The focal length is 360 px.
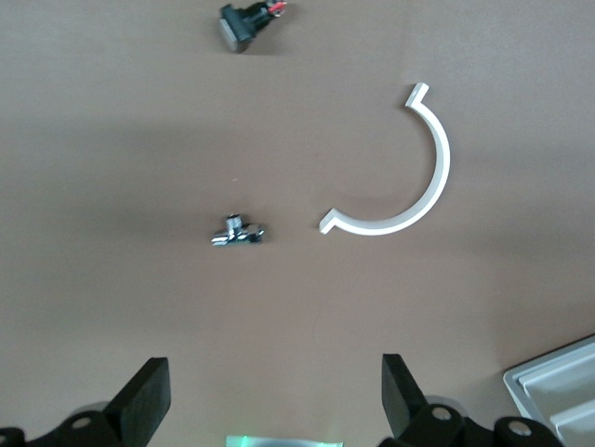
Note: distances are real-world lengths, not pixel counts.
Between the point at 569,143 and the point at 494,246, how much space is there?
141 millimetres

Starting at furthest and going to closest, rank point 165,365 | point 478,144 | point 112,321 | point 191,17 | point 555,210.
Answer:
point 112,321 > point 555,210 > point 478,144 > point 191,17 > point 165,365

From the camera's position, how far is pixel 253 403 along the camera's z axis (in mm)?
552

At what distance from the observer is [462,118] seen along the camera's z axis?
396 mm

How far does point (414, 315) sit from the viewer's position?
49.1 centimetres

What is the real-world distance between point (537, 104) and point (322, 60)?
0.24 m

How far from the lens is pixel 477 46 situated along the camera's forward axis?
1.213 ft

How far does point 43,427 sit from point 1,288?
0.26 meters

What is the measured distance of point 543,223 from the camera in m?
0.44

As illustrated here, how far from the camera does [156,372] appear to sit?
0.14 meters

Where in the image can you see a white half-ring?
(428, 202)

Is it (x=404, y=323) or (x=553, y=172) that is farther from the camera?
(x=404, y=323)

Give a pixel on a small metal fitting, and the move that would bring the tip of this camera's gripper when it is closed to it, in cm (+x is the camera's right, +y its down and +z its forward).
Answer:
(236, 234), offset (-6.6, -5.4, 26.9)

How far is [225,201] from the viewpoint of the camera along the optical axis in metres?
0.43

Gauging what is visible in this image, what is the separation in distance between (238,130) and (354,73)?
0.14 meters

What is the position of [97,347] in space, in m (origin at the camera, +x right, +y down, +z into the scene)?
(-0.293, 0.173, 0.515)

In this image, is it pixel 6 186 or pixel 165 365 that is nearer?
pixel 165 365

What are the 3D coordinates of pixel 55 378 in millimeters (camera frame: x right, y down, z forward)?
(-368, 227, 537)

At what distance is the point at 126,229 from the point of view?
1.466ft
